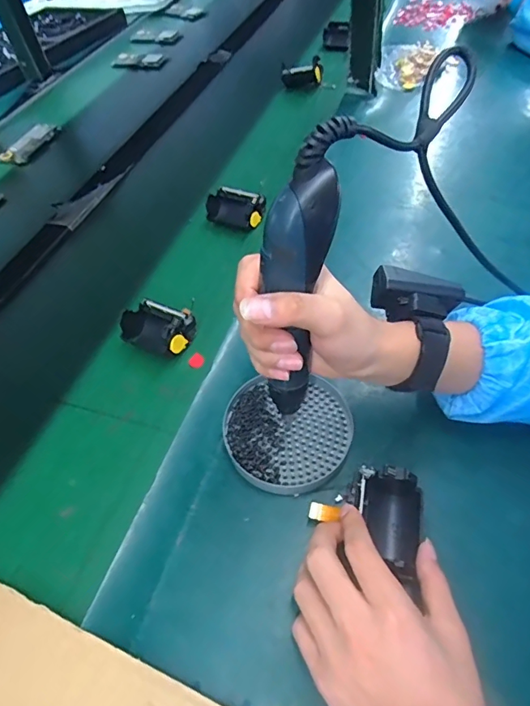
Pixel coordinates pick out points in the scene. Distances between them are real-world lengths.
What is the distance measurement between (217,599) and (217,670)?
0.044 m

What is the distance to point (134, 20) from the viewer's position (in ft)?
3.972

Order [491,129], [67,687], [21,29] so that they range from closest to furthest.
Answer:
1. [67,687]
2. [491,129]
3. [21,29]

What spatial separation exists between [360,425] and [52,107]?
3.462 feet

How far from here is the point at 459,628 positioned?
285 millimetres

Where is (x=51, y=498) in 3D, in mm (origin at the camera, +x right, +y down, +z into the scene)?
(-195, 134, 413)

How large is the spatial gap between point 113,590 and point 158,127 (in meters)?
0.744

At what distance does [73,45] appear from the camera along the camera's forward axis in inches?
48.93

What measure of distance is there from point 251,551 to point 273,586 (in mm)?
30

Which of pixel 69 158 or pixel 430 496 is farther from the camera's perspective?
pixel 69 158

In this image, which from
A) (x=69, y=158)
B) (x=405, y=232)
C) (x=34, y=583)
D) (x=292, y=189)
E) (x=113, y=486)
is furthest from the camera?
(x=69, y=158)

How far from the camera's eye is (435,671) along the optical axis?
10.00 inches

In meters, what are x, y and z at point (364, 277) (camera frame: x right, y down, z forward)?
(0.122, -0.093, 0.555)

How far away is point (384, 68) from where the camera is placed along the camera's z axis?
32.10 inches

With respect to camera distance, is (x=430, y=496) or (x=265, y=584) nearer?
(x=265, y=584)

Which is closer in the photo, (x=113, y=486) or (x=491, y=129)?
(x=113, y=486)

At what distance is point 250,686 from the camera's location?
31.1cm

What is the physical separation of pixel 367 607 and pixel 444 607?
0.060 m

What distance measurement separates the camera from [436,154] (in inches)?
26.56

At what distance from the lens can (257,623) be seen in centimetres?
33.1

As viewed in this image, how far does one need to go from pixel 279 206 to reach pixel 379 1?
2.214ft

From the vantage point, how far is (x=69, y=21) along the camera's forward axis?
1212 mm

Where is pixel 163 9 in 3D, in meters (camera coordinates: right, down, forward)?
(-0.284, -0.963, 1.261)
